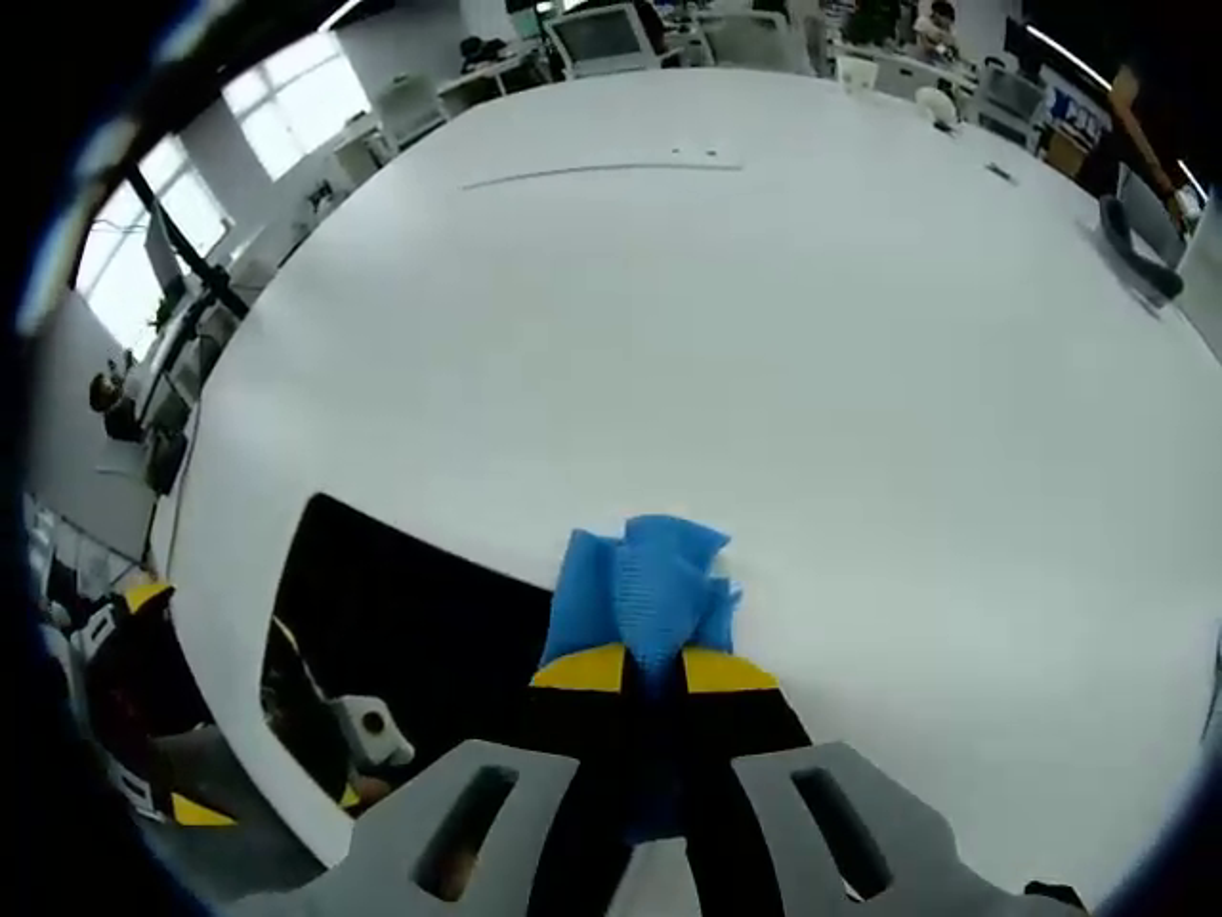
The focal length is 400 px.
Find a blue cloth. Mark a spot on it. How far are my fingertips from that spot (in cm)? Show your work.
Where the fingertips would meet: pixel (666, 633), depth: about 12.8 cm
Blue cloth: pixel (638, 591), depth: about 10.8 cm
Ahead = object depth - fingertip depth = 10.8 - 12.8 = -2.0 cm
Right of the fingertips: about -1.0 cm
Down from the fingertips: about -2.1 cm
Total distance = sqrt(ahead^2 + right^2 + down^2) = sqrt((-2.0)^2 + (-1.0)^2 + (-2.1)^2) = 3.1 cm
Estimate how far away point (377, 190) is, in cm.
47.0
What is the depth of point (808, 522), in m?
0.14
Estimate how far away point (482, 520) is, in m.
0.17
